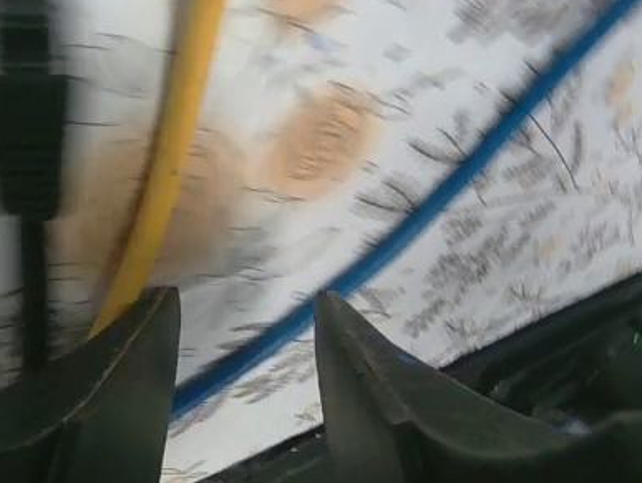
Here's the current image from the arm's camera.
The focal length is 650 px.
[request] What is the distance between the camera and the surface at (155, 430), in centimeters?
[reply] about 11.8 centimeters
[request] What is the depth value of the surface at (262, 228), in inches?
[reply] about 6.0 inches
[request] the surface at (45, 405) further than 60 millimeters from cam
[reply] yep
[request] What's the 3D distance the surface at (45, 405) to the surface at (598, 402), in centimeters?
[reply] about 32.3 centimeters
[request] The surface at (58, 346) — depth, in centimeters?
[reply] about 13.5 centimeters
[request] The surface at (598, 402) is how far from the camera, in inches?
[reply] about 13.6 inches
